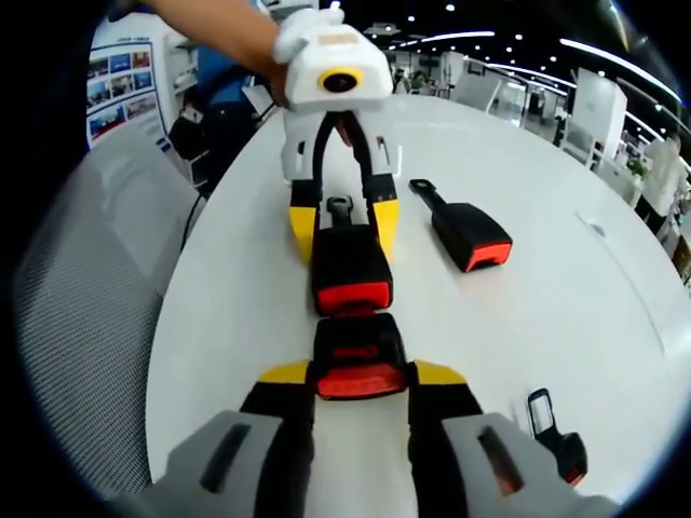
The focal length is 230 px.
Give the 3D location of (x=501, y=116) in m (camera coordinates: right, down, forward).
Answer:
(3.437, -3.469, 3.674)

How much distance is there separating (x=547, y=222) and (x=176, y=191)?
528mm

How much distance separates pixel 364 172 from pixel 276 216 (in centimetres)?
12.1

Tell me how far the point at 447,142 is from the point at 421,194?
0.274 m

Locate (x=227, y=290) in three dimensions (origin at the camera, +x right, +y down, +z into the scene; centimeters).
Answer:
(-11.1, 2.4, 17.5)

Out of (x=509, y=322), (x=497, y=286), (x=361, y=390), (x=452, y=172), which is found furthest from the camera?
(x=452, y=172)

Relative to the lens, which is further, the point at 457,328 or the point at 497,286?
the point at 497,286

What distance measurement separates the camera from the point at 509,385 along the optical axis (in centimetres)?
10.9

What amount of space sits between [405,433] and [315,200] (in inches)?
6.74

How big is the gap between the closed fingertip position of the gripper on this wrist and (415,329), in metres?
0.045

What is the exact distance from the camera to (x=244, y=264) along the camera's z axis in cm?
19.5

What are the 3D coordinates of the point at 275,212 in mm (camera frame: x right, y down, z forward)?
(-92, -60, 251)

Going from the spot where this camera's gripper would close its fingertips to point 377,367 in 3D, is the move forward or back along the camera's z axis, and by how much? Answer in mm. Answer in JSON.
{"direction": "back", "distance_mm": 22}

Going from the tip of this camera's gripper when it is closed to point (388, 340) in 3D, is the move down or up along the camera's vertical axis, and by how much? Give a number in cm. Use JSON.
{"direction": "up", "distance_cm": 2.2}

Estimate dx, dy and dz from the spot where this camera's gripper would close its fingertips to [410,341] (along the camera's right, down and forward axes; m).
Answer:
(0.032, -0.011, 0.015)

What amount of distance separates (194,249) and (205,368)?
150 millimetres

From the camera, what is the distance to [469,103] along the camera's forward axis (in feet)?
3.564

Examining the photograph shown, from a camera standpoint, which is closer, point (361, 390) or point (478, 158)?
point (361, 390)

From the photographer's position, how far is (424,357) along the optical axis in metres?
0.131

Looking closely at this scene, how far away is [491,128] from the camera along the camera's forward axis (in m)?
0.606

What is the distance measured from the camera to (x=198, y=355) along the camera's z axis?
13.3 cm

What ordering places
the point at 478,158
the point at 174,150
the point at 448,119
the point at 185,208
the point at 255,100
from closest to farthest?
the point at 185,208
the point at 478,158
the point at 448,119
the point at 255,100
the point at 174,150

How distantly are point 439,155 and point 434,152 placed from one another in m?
0.016

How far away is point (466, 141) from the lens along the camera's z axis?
44.2 cm

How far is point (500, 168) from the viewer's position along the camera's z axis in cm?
33.4

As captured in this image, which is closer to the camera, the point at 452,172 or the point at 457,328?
the point at 457,328

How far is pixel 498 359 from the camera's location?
0.123 m
